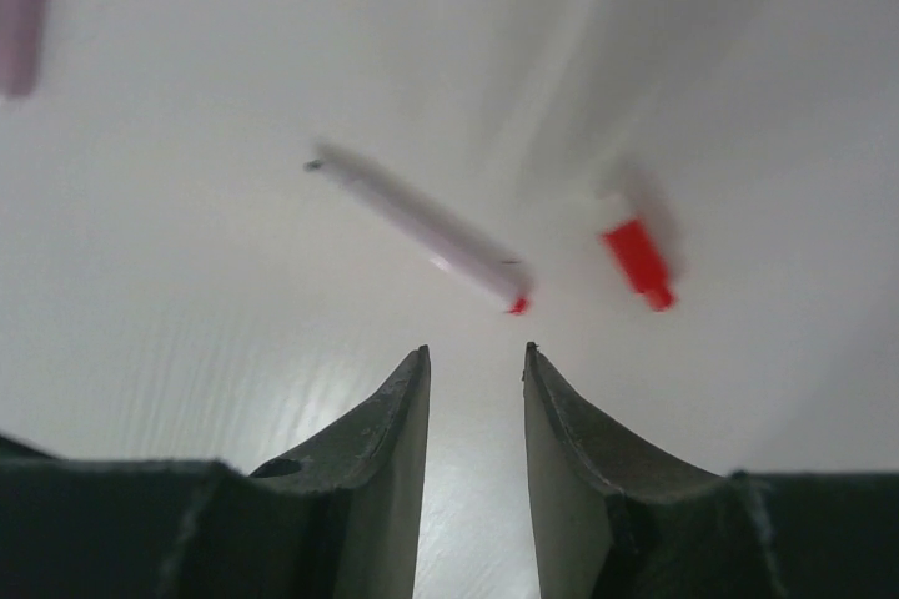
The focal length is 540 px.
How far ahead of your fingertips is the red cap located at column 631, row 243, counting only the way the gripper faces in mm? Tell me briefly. Something like 39 mm.
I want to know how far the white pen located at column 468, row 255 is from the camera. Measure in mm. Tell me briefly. About 186 mm from the camera.
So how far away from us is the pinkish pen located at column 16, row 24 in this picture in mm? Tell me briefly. Roughly 168 mm from the viewpoint.
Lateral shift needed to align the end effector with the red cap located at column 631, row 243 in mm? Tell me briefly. 48 mm to the right or so.
